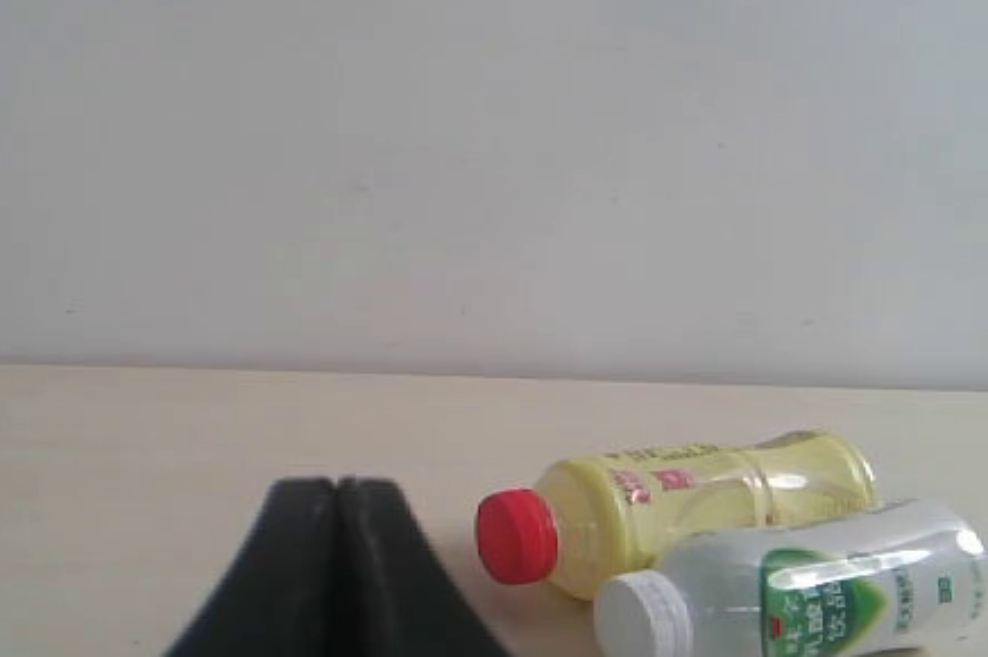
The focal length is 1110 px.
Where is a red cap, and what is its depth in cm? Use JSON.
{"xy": [515, 535], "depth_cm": 49.1}
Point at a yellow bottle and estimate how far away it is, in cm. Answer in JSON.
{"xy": [601, 517], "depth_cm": 48.8}
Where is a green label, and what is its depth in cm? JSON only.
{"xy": [819, 610], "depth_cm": 44.6}
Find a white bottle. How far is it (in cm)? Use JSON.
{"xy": [742, 610], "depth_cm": 43.6}
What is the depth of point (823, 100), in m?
0.722
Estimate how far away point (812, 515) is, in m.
0.527
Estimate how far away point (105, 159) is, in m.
0.665
